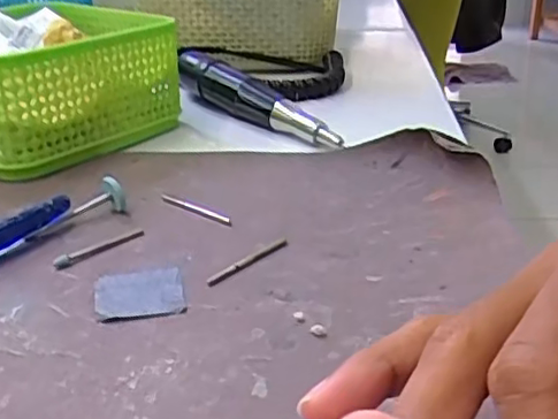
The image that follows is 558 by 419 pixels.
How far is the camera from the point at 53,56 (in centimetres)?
35.7

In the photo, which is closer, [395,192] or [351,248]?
[351,248]

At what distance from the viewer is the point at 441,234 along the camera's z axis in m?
0.30

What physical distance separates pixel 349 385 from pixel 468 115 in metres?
2.51

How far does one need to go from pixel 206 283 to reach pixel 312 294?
0.04m

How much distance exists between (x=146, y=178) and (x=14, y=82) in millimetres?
78

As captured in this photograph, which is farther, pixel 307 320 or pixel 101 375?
pixel 307 320

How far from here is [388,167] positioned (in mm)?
359

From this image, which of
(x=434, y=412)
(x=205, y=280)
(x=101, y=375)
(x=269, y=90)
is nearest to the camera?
(x=434, y=412)

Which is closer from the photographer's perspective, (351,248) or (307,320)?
(307,320)

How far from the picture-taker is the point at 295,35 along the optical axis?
530mm

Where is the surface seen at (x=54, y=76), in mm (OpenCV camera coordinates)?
(-113, -67, 360)

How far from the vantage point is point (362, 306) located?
251 millimetres

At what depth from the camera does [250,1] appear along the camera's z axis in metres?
0.53

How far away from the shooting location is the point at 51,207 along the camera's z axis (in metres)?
0.31

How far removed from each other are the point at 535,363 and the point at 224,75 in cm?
35.8

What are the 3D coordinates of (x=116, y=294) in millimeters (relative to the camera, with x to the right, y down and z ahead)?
(-60, 31, 261)

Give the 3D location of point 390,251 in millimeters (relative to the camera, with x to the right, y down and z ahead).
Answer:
(46, 17, 287)

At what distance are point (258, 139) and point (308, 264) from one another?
0.17 meters

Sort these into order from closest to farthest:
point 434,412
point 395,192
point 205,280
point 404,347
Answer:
point 434,412, point 404,347, point 205,280, point 395,192

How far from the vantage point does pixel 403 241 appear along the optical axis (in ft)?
0.97

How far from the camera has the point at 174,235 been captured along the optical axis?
30.5cm

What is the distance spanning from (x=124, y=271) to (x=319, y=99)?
0.813 ft
